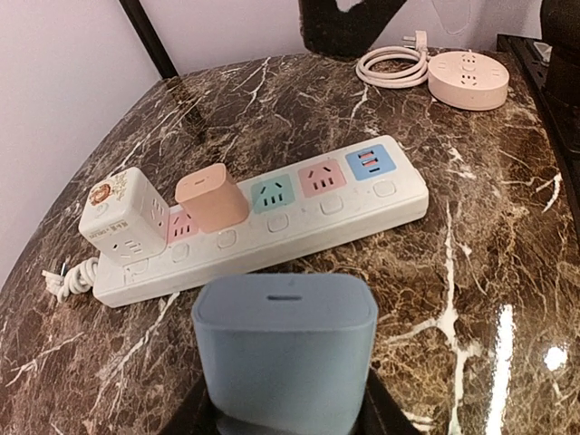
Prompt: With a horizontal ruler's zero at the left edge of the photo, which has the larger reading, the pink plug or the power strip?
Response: the power strip

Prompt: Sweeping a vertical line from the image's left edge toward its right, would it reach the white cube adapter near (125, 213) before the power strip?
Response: yes

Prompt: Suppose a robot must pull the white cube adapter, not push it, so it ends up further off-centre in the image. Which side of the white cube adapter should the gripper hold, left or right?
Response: left

